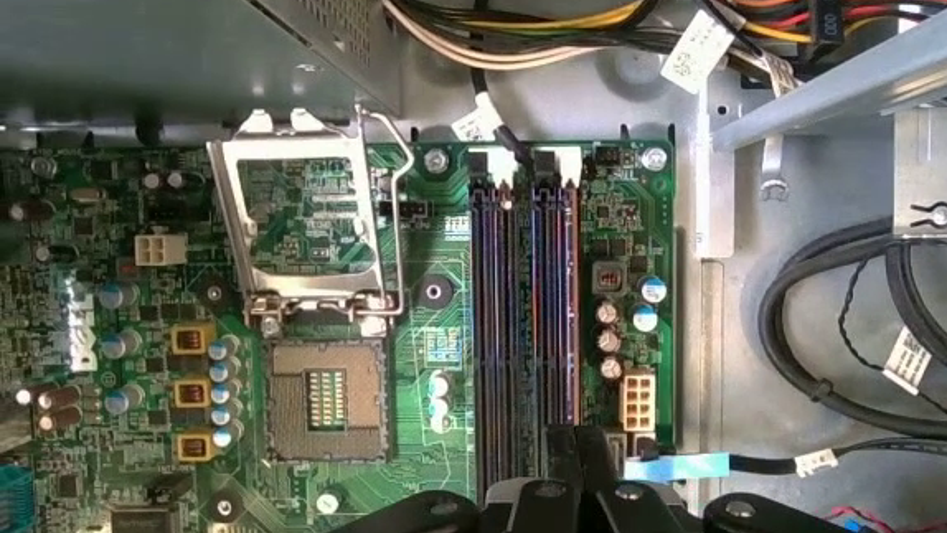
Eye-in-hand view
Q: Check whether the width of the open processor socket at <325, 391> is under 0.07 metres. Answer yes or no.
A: yes
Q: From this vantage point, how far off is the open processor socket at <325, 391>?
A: From the lens, the open processor socket at <325, 391> is about 22.1 centimetres away.
